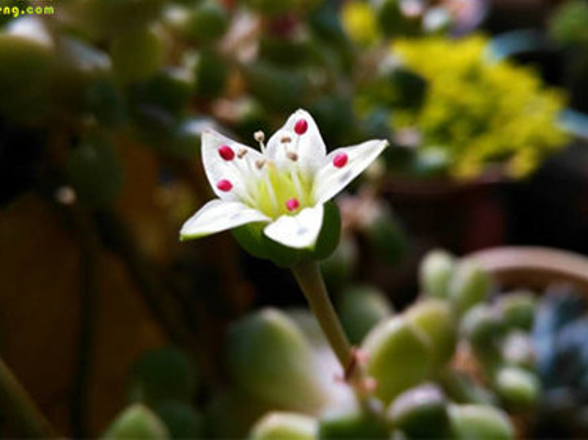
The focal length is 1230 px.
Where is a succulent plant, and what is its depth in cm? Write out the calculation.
Pixel: (472, 112)
Endpoints: (367, 85), (565, 142)
Size in pixels = √((565 - 367)² + (142 - 85)²) = 206 px
Physical size ≈ 6.7 cm
Distance = focal length · physical size / size in pixels = 1230 · 6.7 / 206 = 40.0 cm
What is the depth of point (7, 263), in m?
0.270
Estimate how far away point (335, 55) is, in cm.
29.9
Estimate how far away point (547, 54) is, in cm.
50.5
